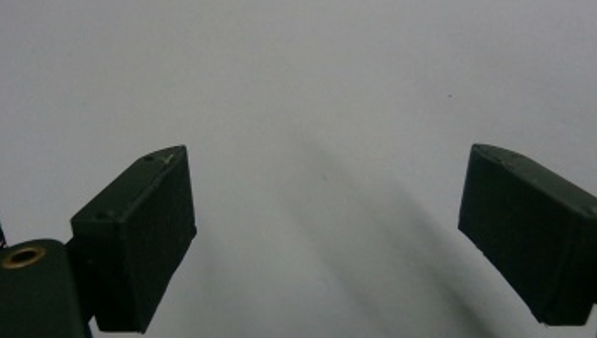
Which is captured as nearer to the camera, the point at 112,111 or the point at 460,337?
the point at 460,337

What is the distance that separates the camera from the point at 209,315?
5.13 inches

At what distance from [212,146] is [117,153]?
0.159ft

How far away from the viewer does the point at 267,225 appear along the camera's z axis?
14.0 cm

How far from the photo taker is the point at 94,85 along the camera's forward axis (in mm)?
197

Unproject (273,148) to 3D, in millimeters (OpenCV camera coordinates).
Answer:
(-10, -8, 154)

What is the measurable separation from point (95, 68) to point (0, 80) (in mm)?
66

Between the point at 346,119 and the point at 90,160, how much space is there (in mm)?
121

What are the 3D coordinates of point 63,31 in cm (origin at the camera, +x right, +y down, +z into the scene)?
(-14.2, -8.3, 22.3)

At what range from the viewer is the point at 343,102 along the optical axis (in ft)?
0.511

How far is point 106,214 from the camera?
6.7 cm

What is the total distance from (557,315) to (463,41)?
119 mm

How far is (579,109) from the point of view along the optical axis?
0.430 ft

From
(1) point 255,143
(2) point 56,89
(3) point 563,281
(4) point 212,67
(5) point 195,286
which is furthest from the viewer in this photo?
(2) point 56,89

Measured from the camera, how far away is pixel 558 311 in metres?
0.071

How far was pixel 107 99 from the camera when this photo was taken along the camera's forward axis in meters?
0.190

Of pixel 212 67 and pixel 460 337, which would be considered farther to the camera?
pixel 212 67

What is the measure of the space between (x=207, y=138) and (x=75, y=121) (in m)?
0.079

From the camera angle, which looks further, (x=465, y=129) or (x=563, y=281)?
(x=465, y=129)

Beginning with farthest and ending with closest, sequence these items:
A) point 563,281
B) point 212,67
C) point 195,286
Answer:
point 212,67
point 195,286
point 563,281

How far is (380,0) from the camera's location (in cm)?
17.6

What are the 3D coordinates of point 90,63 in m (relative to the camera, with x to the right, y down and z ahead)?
(-0.115, -0.058, 0.205)

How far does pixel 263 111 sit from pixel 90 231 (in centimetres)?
10.7
